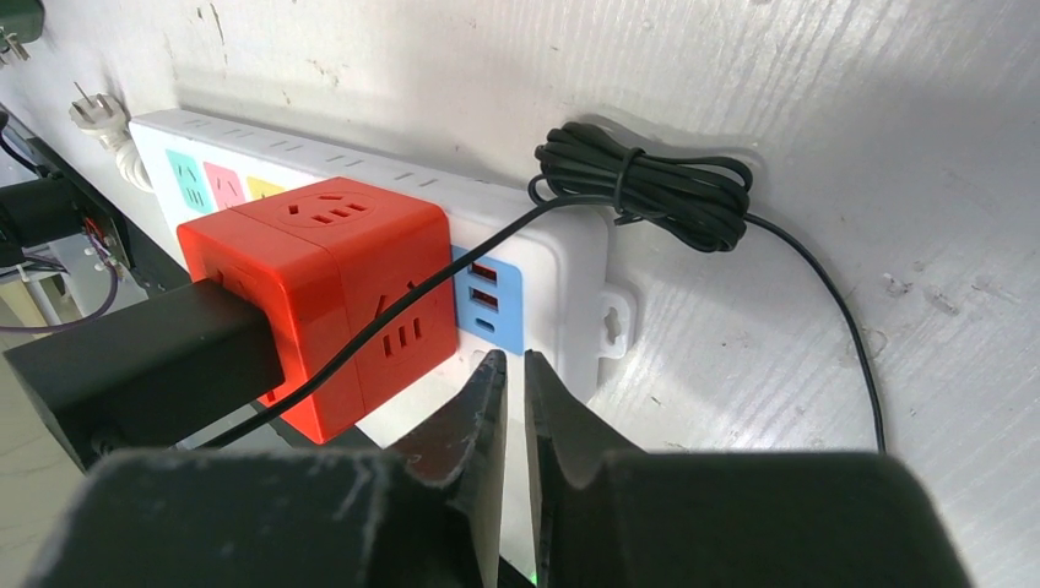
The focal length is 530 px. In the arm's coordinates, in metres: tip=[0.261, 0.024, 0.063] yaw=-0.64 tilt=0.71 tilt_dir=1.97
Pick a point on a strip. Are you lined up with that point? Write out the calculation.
Strip: pixel (558, 262)
Going straight down, the gripper lands at: (556, 318)
Error right in the picture ≈ 0.000 m
Error up in the picture ≈ 0.020 m
Picture right, in the arm's axes = (cos(yaw), sin(yaw)) = (cos(-0.64), sin(-0.64)) = (0.802, -0.597)
Picture up, in the arm's axes = (-sin(yaw), cos(yaw)) = (0.597, 0.802)
Move = error right · picture right + error up · picture up = 0.000 · (0.802, -0.597) + 0.020 · (0.597, 0.802) = (0.012, 0.016) m
Goal = tip + move = (0.261, 0.024) + (0.012, 0.016) = (0.273, 0.040) m
Distance to move = √(0.012² + 0.016²) = 0.02000 m
Lined up (within 0.02 m)? 0.02000 ≥ 0.02, so no
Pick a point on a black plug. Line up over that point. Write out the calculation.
Black plug: pixel (135, 361)
Going straight down, the gripper lands at: (556, 318)
Error right in the picture ≈ -0.056 m
Error up in the picture ≈ 0.015 m, after correcting for the viewing angle (in raw pixels, the point is below the landing spot)
Picture right, in the arm's axes = (cos(yaw), sin(yaw)) = (cos(-0.64), sin(-0.64)) = (0.802, -0.597)
Picture up, in the arm's axes = (-sin(yaw), cos(yaw)) = (0.597, 0.802)
Move = error right · picture right + error up · picture up = -0.056 · (0.802, -0.597) + 0.015 · (0.597, 0.802) = (-0.036, 0.045) m
Goal = tip + move = (0.261, 0.024) + (-0.036, 0.045) = (0.225, 0.069) m
Distance to move = √((-0.036)² + 0.045²) = 0.058 m
Lined up before moving (within 0.02 m)? 0.058 ≥ 0.02, so no
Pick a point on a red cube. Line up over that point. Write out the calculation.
Red cube: pixel (331, 282)
Going straight down, the gripper lands at: (556, 318)
Error right in the picture ≈ -0.041 m
Error up in the picture ≈ 0.022 m
Picture right, in the arm's axes = (cos(yaw), sin(yaw)) = (cos(-0.64), sin(-0.64)) = (0.802, -0.597)
Picture up, in the arm's axes = (-sin(yaw), cos(yaw)) = (0.597, 0.802)
Move = error right · picture right + error up · picture up = -0.041 · (0.802, -0.597) + 0.022 · (0.597, 0.802) = (-0.020, 0.042) m
Goal = tip + move = (0.261, 0.024) + (-0.020, 0.042) = (0.241, 0.066) m
Distance to move = √((-0.020)² + 0.042²) = 0.047 m
Lined up before moving (within 0.02 m)? 0.047 ≥ 0.02, so no
